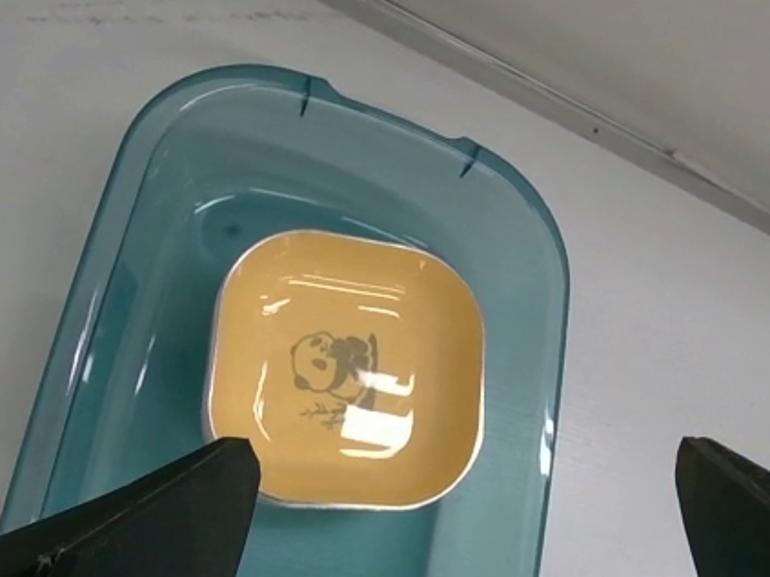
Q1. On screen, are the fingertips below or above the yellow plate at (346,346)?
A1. below

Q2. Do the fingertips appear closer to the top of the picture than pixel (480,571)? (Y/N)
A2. Y

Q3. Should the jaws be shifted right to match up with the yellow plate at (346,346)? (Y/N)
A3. N

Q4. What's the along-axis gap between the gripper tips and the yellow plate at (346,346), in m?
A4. around 0.182 m

